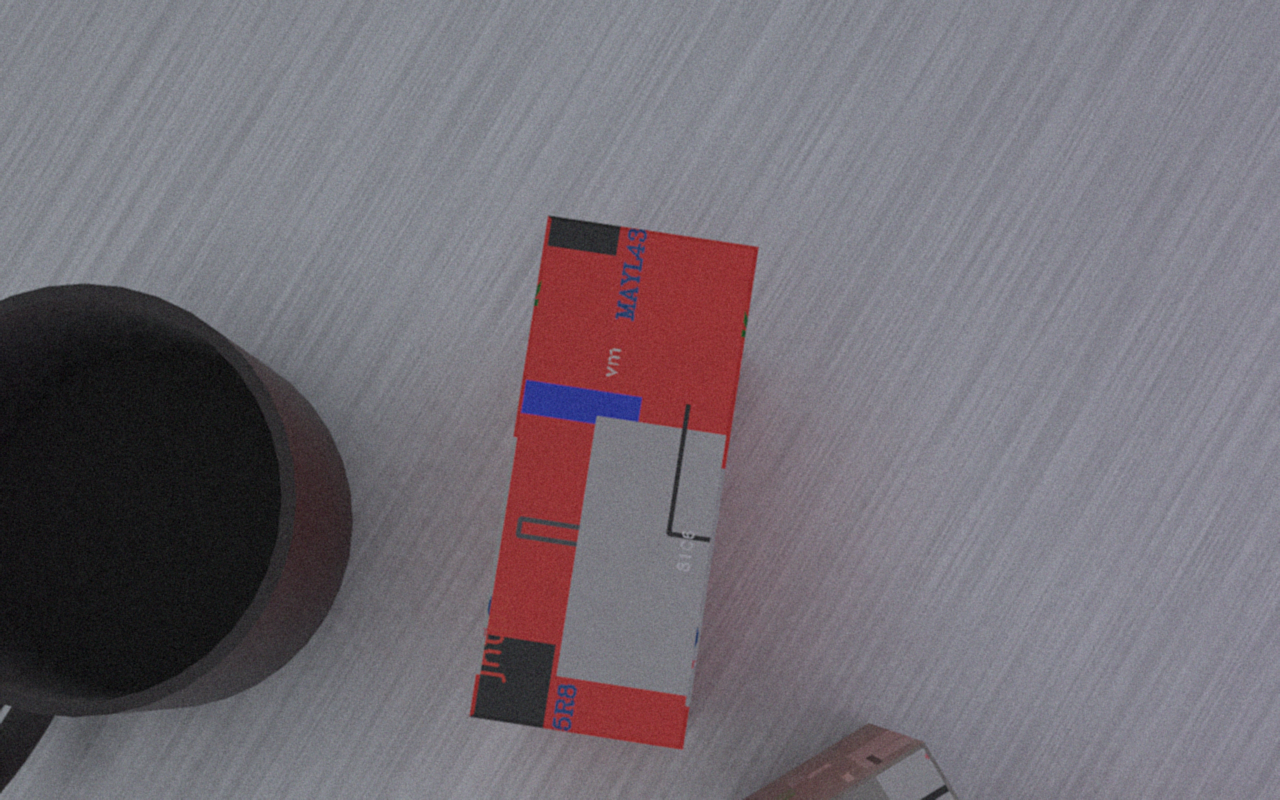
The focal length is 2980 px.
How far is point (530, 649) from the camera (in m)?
0.532
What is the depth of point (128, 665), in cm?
70.8
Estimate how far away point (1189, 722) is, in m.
0.707
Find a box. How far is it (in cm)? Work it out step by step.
Pixel: (614, 482)
Edge pixels: (576, 733), (653, 231)
Size in the image = sqrt((653 - 576)**2 + (733 - 231)**2) = 508 px
Physical size ~ 9.1 cm
Depth = focal length * physical size / size in the image = 2980 * 9.1 / 508 = 53.4 cm
